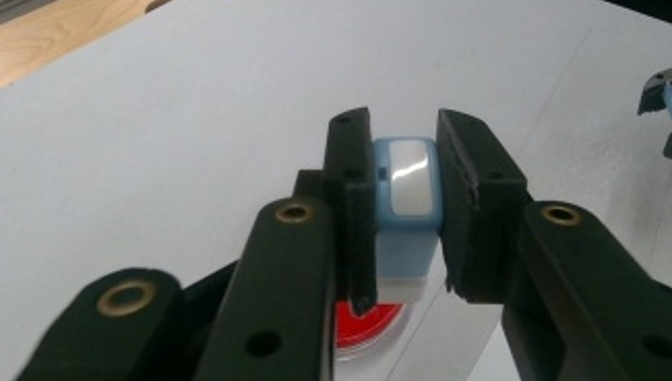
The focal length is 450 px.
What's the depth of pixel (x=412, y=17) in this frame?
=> Estimated at 37.4 centimeters.
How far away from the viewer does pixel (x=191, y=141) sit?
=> Somewhere near 27.8 centimeters.
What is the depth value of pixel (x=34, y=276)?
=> Roughly 22.2 centimeters from the viewpoint.
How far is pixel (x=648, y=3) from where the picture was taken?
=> It's roughly 50.8 centimeters from the lens.
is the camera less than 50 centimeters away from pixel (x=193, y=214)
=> Yes
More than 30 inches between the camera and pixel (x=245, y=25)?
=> No
